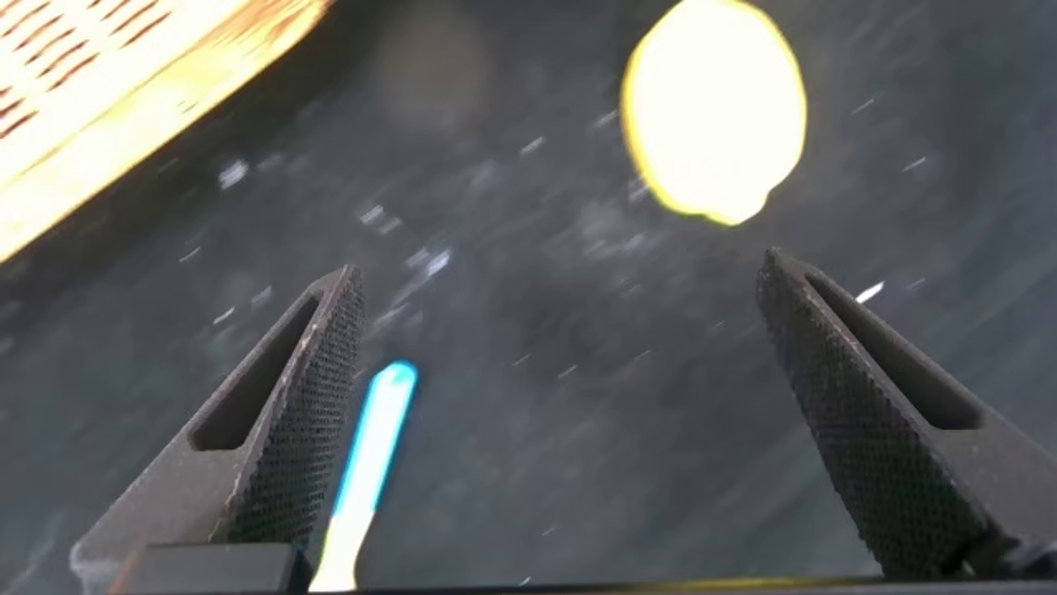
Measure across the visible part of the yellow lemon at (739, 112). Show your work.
Physical size ≈ 7.3 cm
Endpoints: (621, 112), (805, 112)
Size in the image = 805 - 621 = 184 px
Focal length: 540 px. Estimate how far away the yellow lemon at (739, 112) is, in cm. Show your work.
Distance = focal length × physical size / size in the image = 540 × 7.3 / 184 = 21.4 cm
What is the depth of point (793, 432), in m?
0.302
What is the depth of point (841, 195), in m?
0.276
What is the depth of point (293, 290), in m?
0.232
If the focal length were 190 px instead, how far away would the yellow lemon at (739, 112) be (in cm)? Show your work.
Distance = focal length × physical size / size in the image = 190 × 7.3 / 184 = 7.5 cm
